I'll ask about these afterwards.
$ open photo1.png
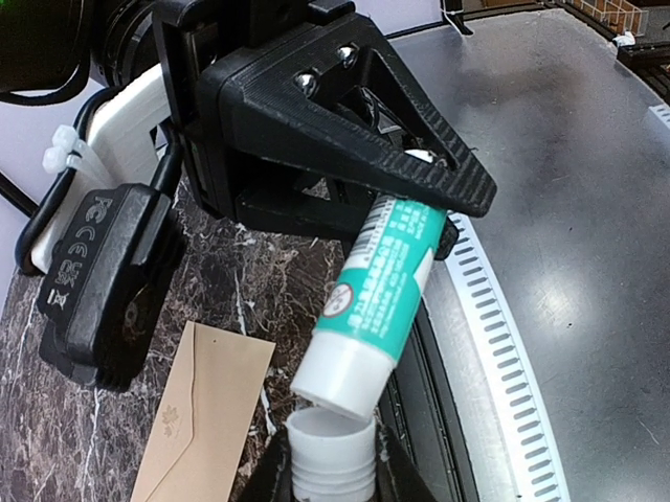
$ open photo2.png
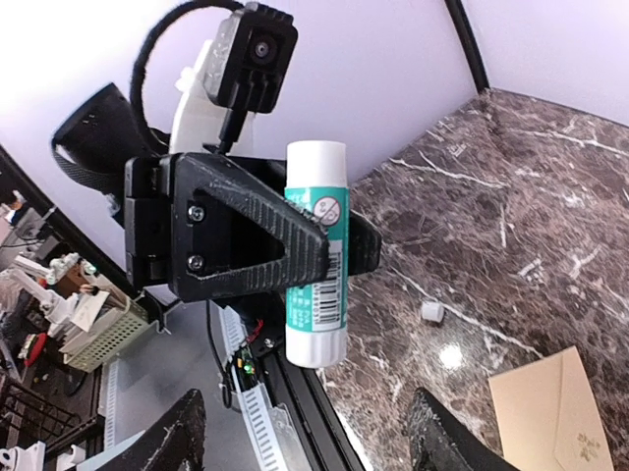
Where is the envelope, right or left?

right

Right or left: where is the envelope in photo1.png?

left

